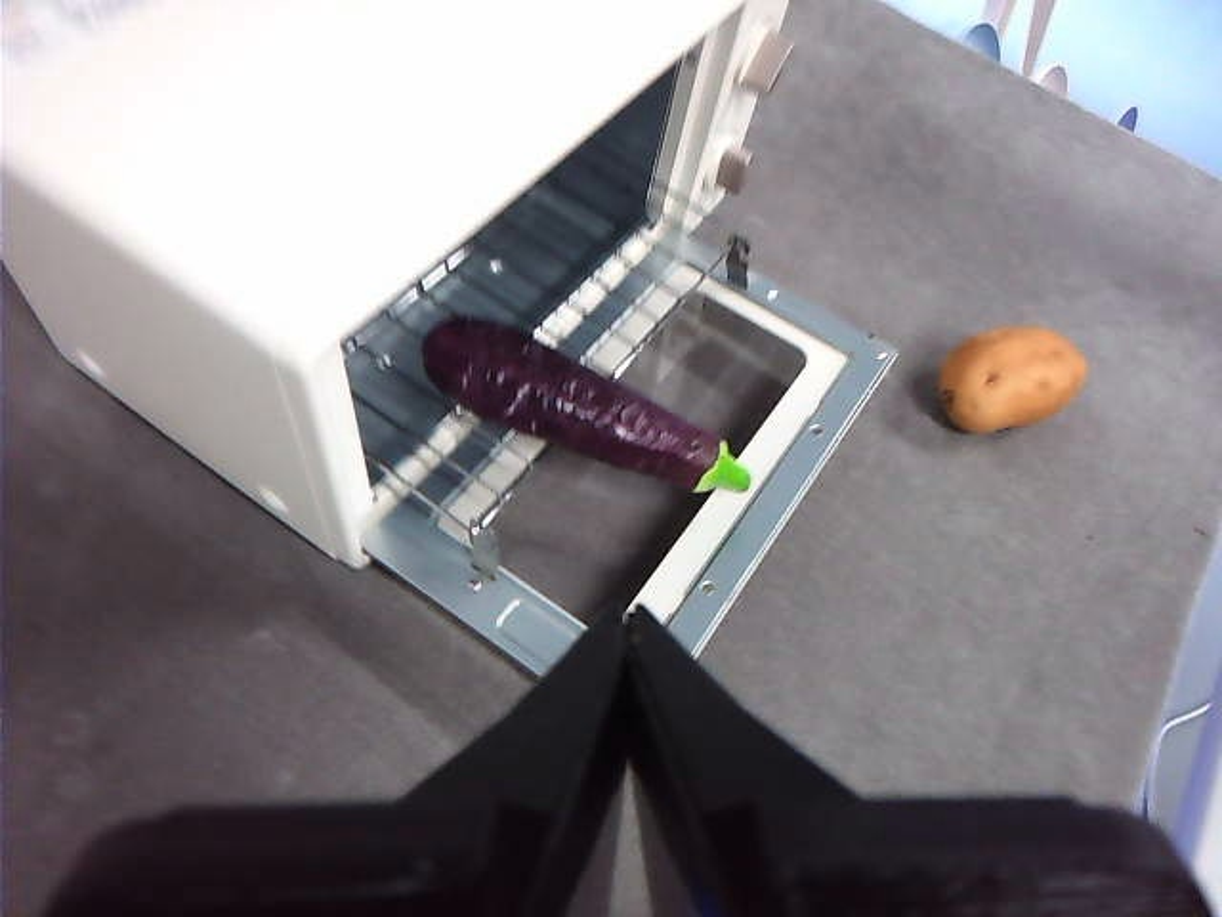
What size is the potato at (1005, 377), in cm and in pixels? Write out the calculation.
True size ≈ 9.0 cm
Opposite edges: (940, 394), (1085, 358)
Apparent size = √((1085 - 940)² + (394 - 358)²) = 149 px
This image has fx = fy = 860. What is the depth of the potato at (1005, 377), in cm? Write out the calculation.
Depth = focal length · true size / apparent size = 860 · 9.0 / 149 = 51.9 cm
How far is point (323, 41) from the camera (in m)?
0.348
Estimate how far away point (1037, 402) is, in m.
0.526
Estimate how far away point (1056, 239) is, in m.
0.667
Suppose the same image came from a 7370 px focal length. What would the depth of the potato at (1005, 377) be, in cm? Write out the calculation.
Depth = focal length · true size / apparent size = 7370 · 9.0 / 149 = 445.2 cm
